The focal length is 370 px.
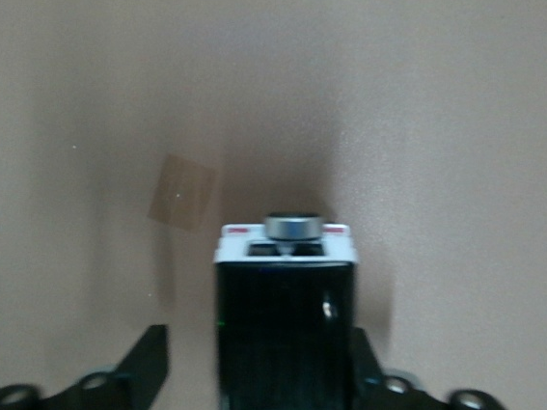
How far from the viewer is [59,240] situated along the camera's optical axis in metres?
0.162

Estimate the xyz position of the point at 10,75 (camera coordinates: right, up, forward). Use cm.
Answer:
(-11.0, 5.4, 15.7)

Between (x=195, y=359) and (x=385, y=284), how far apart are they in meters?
0.090

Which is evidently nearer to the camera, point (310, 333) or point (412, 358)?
point (310, 333)

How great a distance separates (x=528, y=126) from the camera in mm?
155

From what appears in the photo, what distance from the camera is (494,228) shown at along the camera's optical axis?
0.159m

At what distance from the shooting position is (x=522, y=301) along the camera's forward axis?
0.161 m

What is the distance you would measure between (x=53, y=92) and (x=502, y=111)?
0.621 feet

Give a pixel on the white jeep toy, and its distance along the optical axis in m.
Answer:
(286, 303), 0.111 m

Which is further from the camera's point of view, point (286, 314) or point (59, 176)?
point (59, 176)

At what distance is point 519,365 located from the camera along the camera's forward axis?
0.536ft

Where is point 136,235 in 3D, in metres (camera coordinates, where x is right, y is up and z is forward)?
(-0.059, -0.013, 0.161)

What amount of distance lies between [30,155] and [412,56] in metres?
0.166

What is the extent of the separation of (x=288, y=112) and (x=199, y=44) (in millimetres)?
46

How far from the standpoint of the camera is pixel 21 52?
0.513 ft

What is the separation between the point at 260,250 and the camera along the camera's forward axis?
0.115m

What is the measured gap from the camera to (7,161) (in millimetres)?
160
